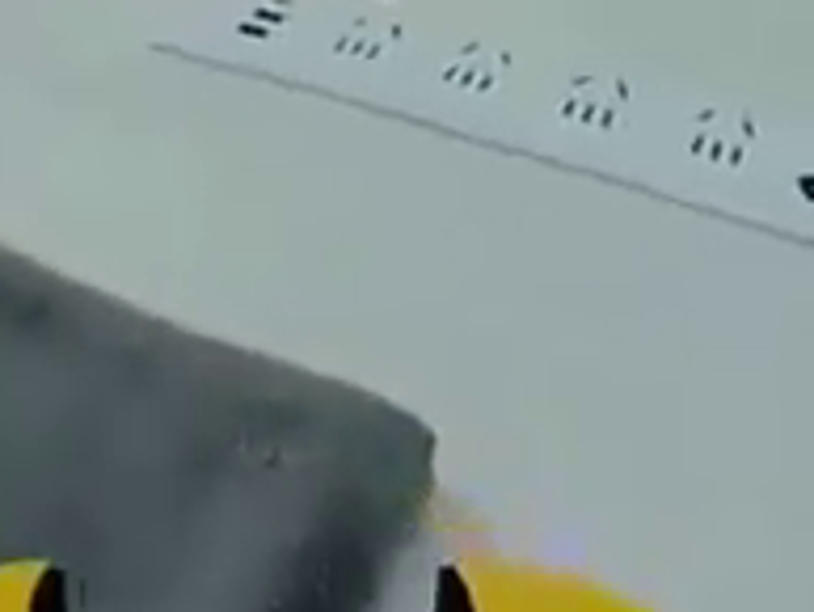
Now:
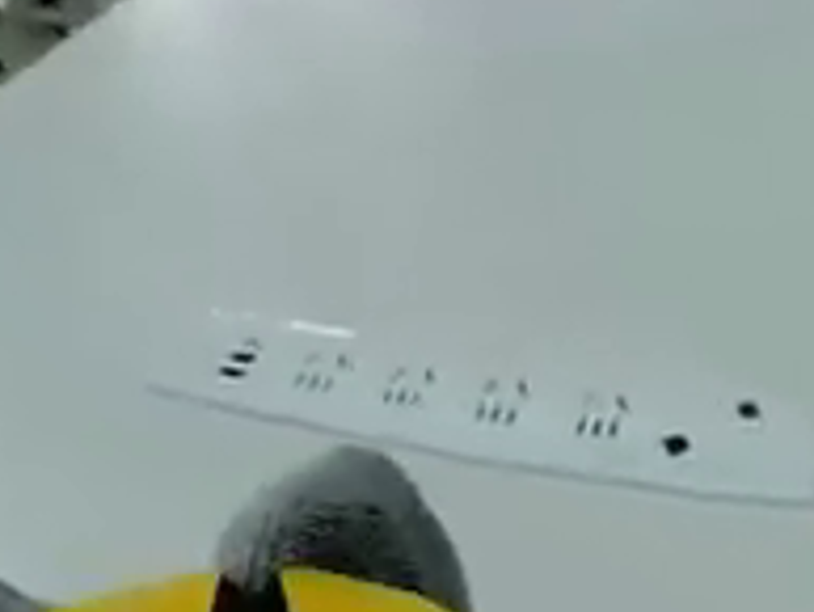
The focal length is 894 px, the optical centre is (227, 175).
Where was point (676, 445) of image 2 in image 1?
[813, 187]
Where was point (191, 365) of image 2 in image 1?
[210, 22]
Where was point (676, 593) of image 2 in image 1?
[810, 370]
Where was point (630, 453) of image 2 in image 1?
[754, 187]
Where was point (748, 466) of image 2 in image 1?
out of view
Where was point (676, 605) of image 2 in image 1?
[810, 386]
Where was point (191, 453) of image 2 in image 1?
[200, 119]
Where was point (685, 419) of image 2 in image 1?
out of view
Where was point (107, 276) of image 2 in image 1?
out of view
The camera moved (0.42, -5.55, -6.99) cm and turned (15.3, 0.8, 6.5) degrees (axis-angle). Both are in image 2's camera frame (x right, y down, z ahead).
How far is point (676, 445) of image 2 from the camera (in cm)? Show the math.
Match in image 1: (813, 187)
Lens distortion: too large to triangulate
Depth ~ 28.4 cm
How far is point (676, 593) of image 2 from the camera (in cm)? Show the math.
Match in image 1: (810, 370)
Lens distortion: too large to triangulate
Depth ~ 23.6 cm
